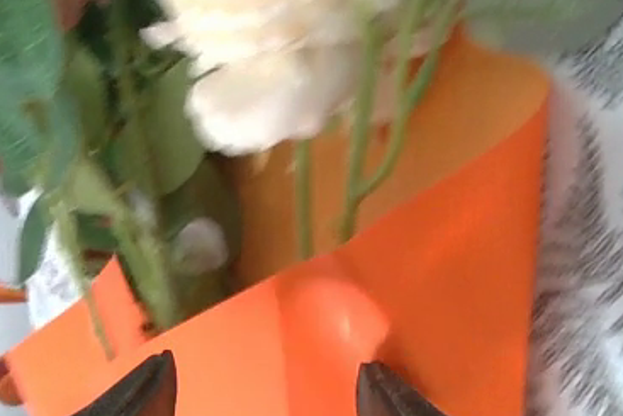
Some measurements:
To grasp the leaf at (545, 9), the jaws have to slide right.
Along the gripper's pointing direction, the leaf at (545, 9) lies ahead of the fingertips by 0.058 m.
